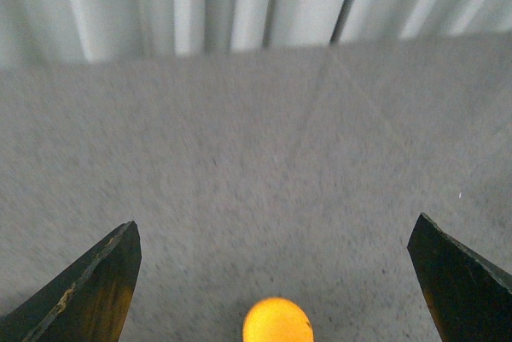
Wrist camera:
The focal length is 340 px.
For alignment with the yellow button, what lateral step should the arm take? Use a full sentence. To be in line with the yellow button, the fingertips should slide 0.4 in to the right.
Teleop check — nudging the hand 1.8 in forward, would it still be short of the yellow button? no
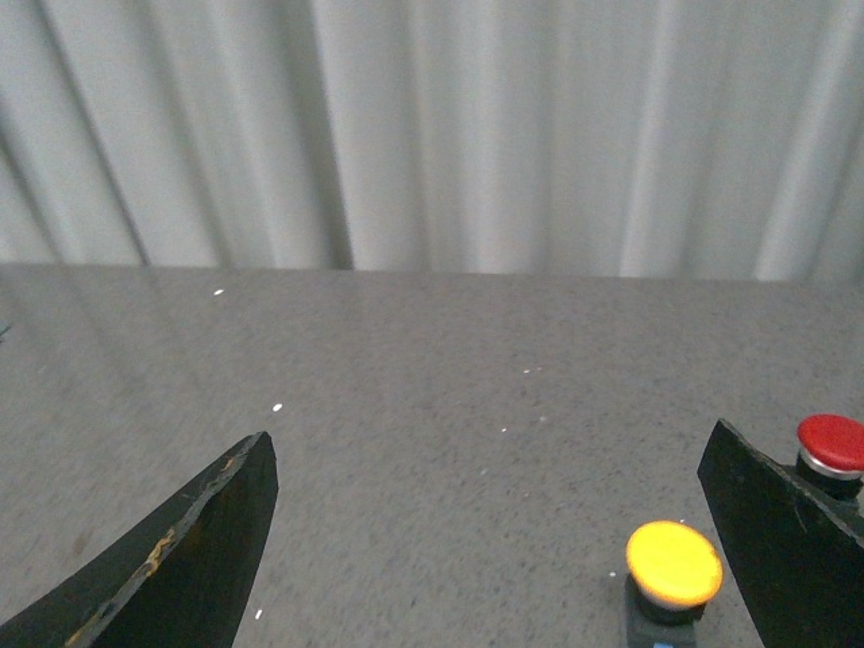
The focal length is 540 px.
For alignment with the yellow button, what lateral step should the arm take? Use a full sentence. To be in line with the yellow button, the fingertips should slide 3.7 in to the right.
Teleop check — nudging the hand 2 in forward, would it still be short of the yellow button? yes
